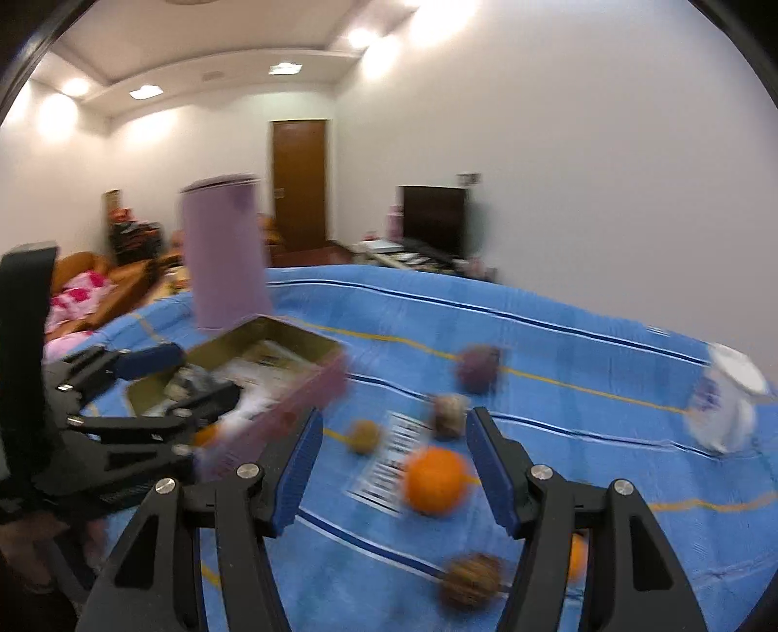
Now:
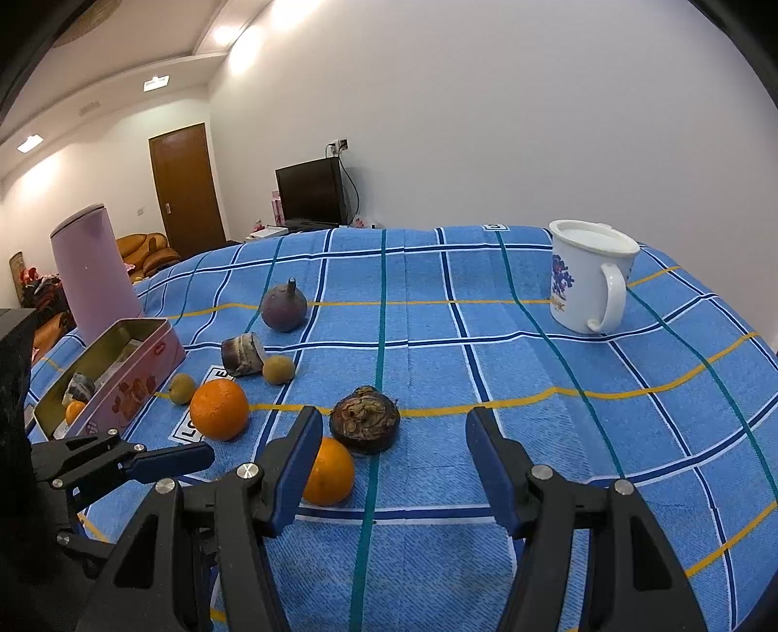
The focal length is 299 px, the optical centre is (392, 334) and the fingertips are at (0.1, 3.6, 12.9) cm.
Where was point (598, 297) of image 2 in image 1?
[728, 423]
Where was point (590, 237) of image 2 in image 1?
[737, 370]
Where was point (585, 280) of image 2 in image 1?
[726, 408]
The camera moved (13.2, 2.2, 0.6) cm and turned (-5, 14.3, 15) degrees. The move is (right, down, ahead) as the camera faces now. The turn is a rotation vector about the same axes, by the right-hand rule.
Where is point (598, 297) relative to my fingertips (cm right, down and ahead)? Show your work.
Match in image 1: (728, 423)
Lens distortion: too large to triangulate
Depth ≈ 22.7 cm
Right of the camera ≈ 19.0 cm
Down from the camera ≈ -3.4 cm
From the fingertips = (right, down, depth) - fingertips = (19.0, -3.4, 22.7) - (0.1, 3.6, 12.9) = (18.9, -7.0, 9.8) cm
Between the fingers? no
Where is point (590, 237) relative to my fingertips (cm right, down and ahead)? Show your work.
Match in image 1: (737, 370)
Lens distortion: too large to triangulate
Depth ≈ 22.9 cm
Right of the camera ≈ 18.9 cm
Down from the camera ≈ -9.2 cm
From the fingertips = (right, down, depth) - fingertips = (18.9, -9.2, 22.9) - (0.1, 3.6, 12.9) = (18.8, -12.8, 10.0) cm
Between the fingers? no
